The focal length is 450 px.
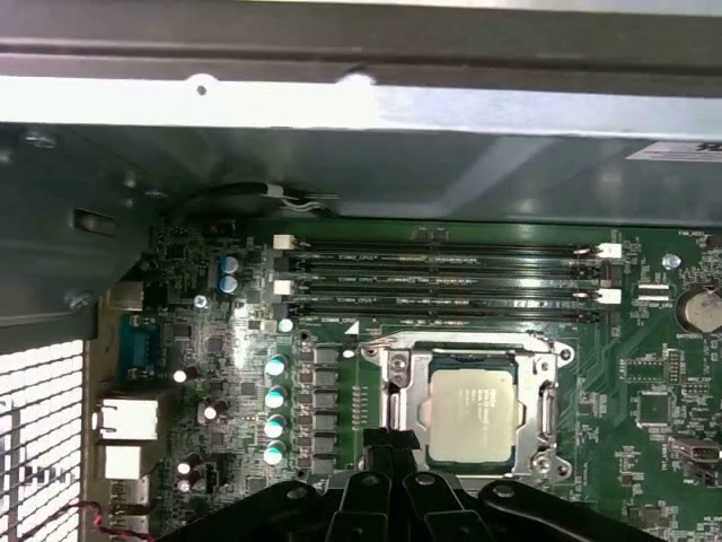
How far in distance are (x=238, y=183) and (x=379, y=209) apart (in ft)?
0.226

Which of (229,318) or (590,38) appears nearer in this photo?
(590,38)

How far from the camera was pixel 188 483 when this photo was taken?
201 millimetres

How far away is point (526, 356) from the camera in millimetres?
209

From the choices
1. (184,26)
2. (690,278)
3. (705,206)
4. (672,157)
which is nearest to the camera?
(184,26)

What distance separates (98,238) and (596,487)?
0.788 feet

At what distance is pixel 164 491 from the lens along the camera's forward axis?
0.211 m

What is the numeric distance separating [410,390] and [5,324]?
0.154m

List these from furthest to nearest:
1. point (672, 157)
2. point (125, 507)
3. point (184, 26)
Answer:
1. point (125, 507)
2. point (672, 157)
3. point (184, 26)

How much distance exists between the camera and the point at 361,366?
21.4 cm

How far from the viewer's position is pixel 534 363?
0.687 ft

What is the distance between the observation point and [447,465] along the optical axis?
0.207 metres

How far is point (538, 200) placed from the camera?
0.166 m

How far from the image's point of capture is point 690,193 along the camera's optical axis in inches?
6.03

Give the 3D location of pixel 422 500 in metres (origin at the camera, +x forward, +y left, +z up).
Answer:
(0.103, -0.014, -0.052)

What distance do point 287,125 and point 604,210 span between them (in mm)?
163

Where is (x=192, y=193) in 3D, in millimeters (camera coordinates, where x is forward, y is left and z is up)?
(157, 59, 29)

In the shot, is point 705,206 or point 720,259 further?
point 720,259

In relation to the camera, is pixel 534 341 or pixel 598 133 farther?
pixel 534 341

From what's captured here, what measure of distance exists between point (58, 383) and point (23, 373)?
0.019 metres

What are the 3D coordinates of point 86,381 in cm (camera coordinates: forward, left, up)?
(17.7, 11.0, -4.2)

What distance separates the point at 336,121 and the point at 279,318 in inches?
5.60

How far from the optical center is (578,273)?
0.212 metres
